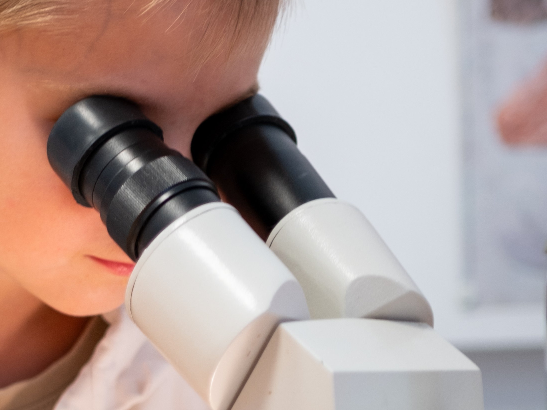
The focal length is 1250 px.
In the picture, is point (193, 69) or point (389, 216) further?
point (389, 216)

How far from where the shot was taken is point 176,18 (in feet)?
2.42

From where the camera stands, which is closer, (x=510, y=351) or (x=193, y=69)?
(x=193, y=69)

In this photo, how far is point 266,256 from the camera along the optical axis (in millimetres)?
578

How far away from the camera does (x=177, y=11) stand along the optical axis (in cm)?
74

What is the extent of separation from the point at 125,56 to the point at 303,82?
58 centimetres

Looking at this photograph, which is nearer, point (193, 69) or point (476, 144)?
point (193, 69)

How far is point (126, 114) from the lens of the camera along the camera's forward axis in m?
0.68

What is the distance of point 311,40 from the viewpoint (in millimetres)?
1295

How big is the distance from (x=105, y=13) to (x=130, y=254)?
17 cm

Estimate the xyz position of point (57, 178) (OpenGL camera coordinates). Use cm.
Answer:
(-13, 2, -74)

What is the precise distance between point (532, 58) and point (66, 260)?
0.63 m

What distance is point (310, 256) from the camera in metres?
0.63

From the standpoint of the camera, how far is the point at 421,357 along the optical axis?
1.89 ft

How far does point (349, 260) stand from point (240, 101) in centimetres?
18

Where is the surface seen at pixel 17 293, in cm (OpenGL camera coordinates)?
(-20, -7, -96)

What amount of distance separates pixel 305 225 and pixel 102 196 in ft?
0.35

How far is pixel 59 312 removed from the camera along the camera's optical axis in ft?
3.39

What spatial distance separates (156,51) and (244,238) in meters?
0.19

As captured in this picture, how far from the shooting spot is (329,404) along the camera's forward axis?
53cm

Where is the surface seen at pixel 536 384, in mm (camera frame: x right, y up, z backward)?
(263, -180, -1266)
